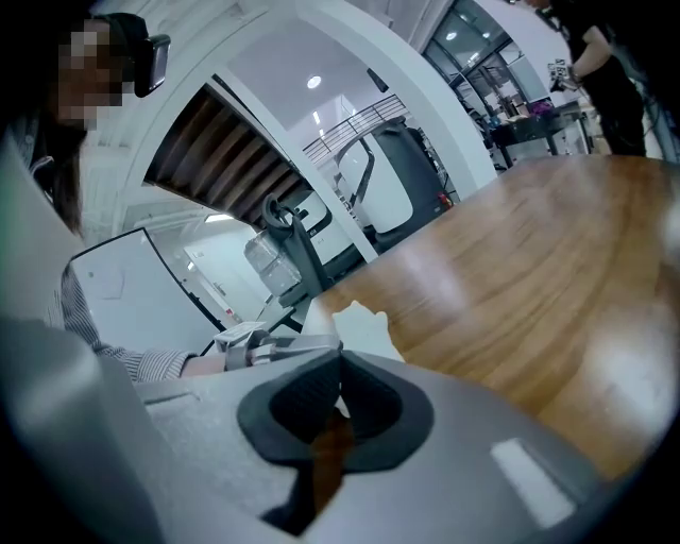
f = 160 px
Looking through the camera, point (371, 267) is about 470 mm away.
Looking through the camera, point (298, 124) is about 4758 mm away.
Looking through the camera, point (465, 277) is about 210 mm away.
